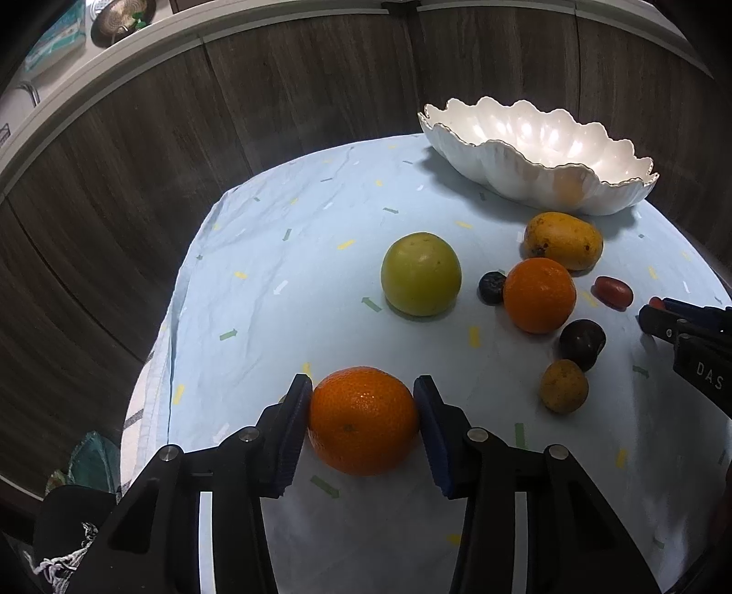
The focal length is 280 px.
[request] In the photo, is the green apple right or left of the white scalloped bowl at <547, 161>?
[reply] Left.
[request] Horizontal direction for moving the mango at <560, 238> to the green apple? (left/right)
[reply] Left.
[request] relative to the white scalloped bowl at <547, 161>, is the green apple down or up in the photo
[reply] Down.
